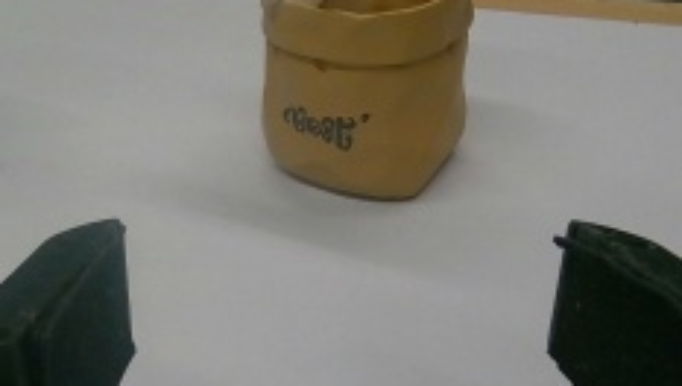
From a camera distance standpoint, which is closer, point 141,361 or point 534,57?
point 141,361

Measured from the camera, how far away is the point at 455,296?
212mm

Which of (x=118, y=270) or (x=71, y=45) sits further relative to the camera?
(x=71, y=45)

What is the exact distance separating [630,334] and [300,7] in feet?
0.551

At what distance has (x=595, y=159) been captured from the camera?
27.5 centimetres

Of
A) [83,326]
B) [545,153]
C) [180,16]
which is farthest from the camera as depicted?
[180,16]

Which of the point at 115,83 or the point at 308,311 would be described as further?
the point at 115,83

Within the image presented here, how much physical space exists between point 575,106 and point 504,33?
0.302 ft

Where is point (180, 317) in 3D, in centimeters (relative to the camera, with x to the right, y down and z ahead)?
(-5.5, 4.2, 21.1)

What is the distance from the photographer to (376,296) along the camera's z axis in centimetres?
21.4

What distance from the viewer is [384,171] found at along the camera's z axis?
9.72 inches

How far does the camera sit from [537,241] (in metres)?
0.233

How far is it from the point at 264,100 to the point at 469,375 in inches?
5.45

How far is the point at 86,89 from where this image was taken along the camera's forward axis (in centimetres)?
36.5

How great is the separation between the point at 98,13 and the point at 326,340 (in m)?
0.366

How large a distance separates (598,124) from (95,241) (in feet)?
0.857

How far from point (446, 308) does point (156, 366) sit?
9.5cm

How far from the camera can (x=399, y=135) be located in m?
0.240

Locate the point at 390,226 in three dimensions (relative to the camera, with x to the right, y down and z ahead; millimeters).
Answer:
(18, 13, 245)

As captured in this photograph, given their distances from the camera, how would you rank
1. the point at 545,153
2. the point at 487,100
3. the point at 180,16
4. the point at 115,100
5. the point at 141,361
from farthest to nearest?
the point at 180,16, the point at 115,100, the point at 487,100, the point at 545,153, the point at 141,361

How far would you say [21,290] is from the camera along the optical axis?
0.071 m

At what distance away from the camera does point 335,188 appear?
25.7 cm

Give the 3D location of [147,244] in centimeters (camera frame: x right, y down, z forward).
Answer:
(-7.6, 2.0, 24.5)
